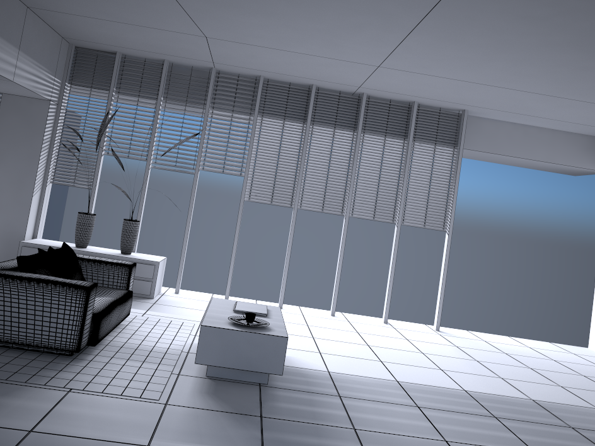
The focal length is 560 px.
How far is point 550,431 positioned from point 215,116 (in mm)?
5292

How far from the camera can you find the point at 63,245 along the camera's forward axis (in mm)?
5321

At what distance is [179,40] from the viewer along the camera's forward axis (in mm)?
6223

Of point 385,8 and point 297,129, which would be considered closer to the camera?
point 385,8

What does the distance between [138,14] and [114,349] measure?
3281 mm

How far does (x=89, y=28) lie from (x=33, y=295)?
3.61 metres

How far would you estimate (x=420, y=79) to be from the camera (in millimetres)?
6384

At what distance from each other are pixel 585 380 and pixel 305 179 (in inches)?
158

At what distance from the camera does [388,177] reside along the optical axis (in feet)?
25.3

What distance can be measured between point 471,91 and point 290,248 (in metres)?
3.05

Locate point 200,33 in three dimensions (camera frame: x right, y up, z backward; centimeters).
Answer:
(-105, 205, -582)

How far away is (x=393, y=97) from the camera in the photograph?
297 inches

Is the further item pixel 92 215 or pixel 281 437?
pixel 92 215

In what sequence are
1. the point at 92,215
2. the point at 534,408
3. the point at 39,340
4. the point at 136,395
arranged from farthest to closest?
the point at 92,215, the point at 534,408, the point at 39,340, the point at 136,395

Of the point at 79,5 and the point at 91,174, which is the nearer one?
the point at 79,5

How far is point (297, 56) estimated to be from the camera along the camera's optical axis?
6.18 metres

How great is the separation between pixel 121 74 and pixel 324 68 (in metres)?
2.96

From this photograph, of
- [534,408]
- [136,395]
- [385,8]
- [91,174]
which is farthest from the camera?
[91,174]

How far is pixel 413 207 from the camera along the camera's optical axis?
775 cm

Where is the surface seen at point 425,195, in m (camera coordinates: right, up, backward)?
(1.78, 0.39, -7.75)

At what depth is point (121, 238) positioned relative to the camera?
6965 millimetres

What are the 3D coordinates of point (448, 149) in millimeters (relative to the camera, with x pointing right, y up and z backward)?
(2118, 1032, -7759)

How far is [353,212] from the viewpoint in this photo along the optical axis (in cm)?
769
